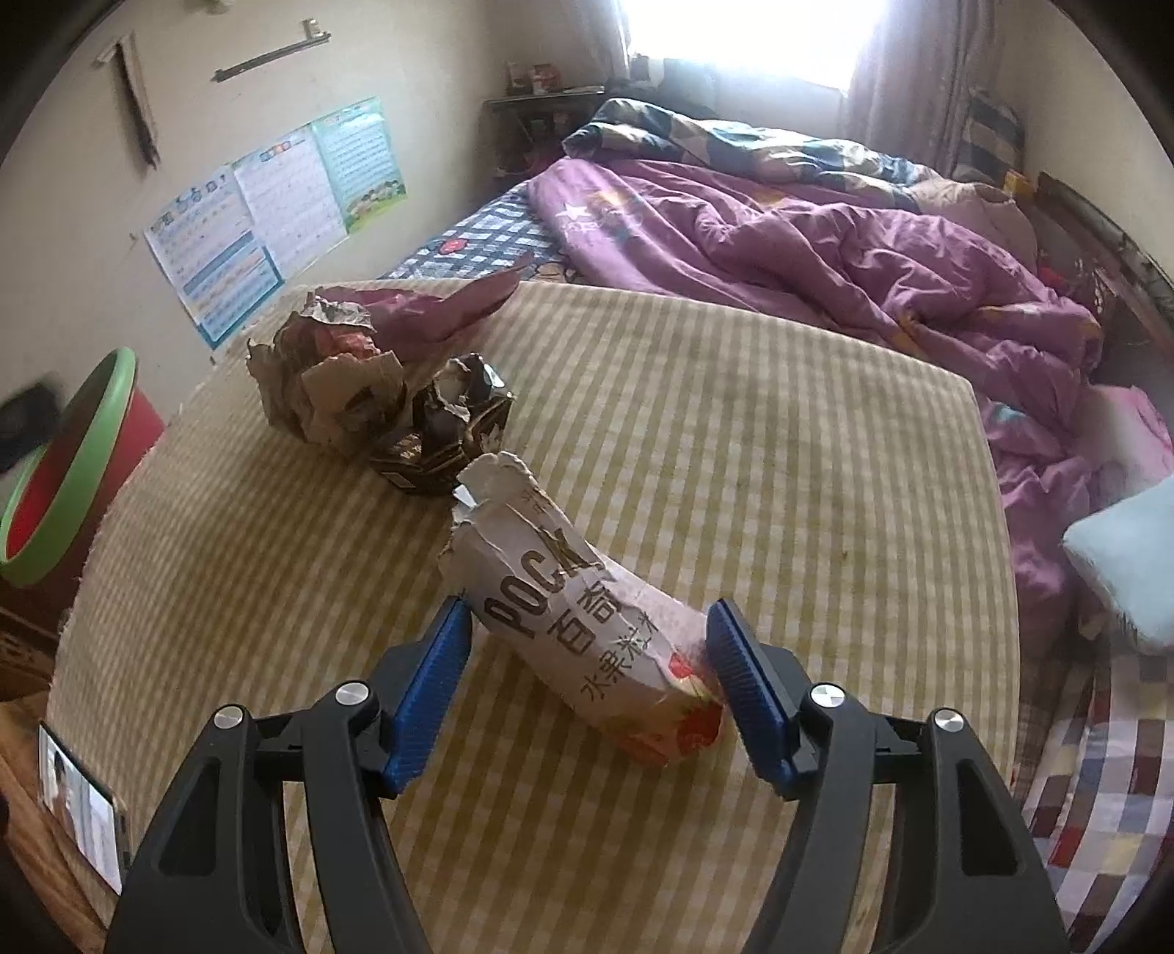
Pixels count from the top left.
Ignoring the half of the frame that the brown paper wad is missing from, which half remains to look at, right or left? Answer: left
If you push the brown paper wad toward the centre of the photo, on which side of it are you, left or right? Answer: left
